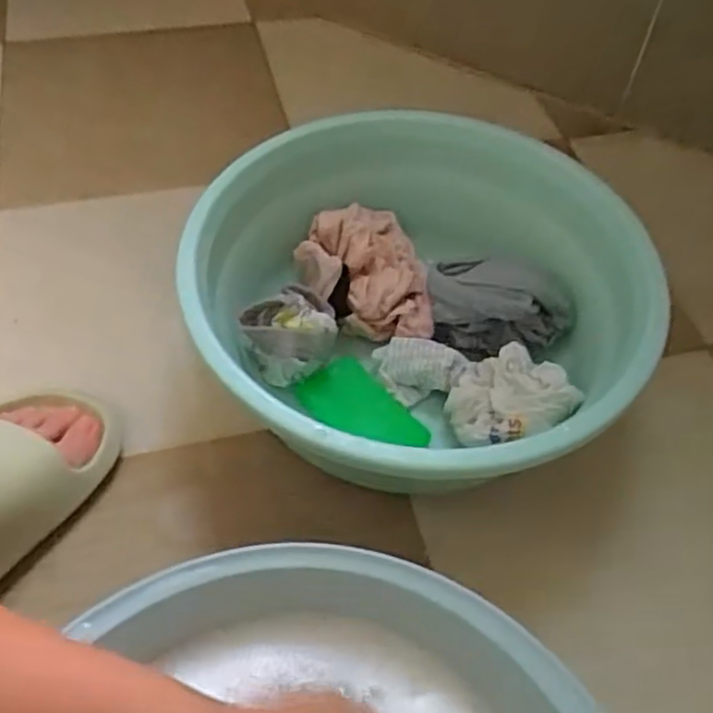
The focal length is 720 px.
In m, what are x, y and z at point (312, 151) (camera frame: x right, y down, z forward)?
(-0.036, -0.170, 0.599)

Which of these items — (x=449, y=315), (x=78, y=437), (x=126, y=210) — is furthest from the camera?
(x=126, y=210)

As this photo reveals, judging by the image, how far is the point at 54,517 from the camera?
48.6cm

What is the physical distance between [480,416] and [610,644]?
17.4cm

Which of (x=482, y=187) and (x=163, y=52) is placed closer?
(x=482, y=187)

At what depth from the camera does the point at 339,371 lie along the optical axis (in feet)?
1.908

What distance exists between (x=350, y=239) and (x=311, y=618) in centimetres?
31.0

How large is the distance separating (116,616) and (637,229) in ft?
1.408

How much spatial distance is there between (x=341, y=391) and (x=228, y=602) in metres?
0.214

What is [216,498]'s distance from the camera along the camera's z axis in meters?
0.528

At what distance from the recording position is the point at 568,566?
50.8 cm

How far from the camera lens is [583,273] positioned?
0.578m

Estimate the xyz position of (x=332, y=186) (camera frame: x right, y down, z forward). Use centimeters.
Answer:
(-2.0, -14.5, 61.6)

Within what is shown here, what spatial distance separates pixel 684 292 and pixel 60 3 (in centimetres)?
110.5

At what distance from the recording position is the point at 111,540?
0.510 metres

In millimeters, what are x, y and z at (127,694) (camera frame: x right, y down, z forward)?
(-87, 129, 275)

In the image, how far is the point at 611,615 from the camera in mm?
492

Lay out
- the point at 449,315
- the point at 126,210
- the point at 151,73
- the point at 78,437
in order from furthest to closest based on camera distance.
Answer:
the point at 151,73 → the point at 126,210 → the point at 449,315 → the point at 78,437

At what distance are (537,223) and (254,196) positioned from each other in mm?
236

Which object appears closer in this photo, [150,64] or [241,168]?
[241,168]

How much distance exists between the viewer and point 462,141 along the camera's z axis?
0.605 meters

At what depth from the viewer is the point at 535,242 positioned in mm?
609
